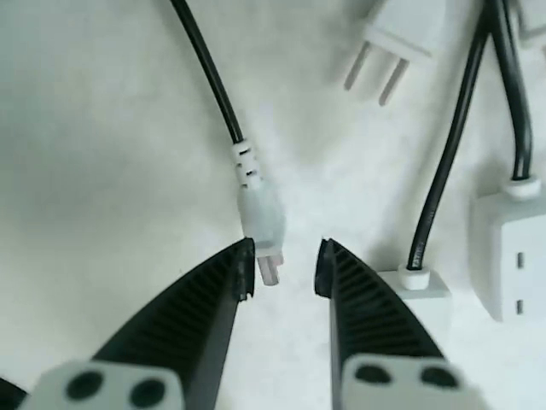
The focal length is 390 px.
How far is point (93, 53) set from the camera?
0.127m

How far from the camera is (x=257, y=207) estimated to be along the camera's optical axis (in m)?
0.143

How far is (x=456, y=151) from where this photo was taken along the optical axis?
0.133 metres

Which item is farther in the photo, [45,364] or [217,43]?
[45,364]

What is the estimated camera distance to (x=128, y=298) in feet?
0.567

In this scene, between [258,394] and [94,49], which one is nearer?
[94,49]

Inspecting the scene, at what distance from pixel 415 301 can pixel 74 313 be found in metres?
0.147

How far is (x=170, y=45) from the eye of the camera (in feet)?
0.410

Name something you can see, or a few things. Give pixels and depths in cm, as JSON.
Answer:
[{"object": "socket block", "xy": [510, 260], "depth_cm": 13.7}, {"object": "white plug", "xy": [258, 213], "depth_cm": 14.4}, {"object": "smaller block", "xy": [422, 291], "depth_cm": 14.7}]

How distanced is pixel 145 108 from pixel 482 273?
0.140 meters

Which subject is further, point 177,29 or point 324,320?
point 324,320

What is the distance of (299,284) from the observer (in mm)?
167

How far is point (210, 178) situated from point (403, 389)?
0.320 feet

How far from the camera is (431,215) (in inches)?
5.55

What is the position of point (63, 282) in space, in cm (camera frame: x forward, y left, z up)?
(16.9, 8.9, -3.6)

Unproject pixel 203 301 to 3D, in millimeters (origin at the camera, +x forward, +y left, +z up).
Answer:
(100, 17, -26)

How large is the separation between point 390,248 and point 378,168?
0.036 metres

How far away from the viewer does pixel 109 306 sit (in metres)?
0.175
